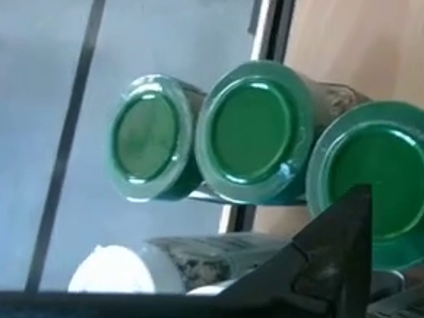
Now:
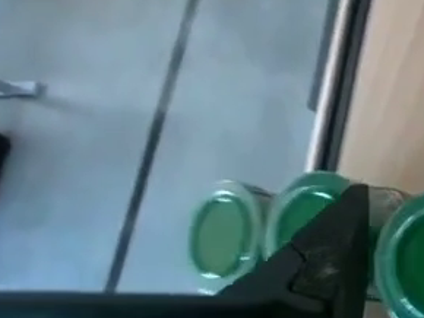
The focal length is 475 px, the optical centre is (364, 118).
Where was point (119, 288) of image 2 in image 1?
[56, 236]
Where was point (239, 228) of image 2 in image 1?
[168, 129]
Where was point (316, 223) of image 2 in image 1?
on the gripper
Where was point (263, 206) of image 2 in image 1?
[195, 103]
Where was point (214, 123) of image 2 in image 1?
[148, 56]
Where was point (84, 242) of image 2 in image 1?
[11, 185]
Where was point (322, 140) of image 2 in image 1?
[263, 52]
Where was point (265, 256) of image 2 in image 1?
[198, 155]
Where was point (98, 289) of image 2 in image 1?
[32, 232]
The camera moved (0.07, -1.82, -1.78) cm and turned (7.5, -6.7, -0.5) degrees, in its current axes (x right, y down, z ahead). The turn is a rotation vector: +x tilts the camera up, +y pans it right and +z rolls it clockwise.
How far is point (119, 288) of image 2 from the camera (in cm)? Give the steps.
In image 1: (56, 236)
Lens distortion: too large to triangulate
Estimated depth ≈ 165.9 cm
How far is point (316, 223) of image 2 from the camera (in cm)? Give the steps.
In image 1: it moves with the camera, so can't triangulate
Estimated depth ≈ 8.0 cm
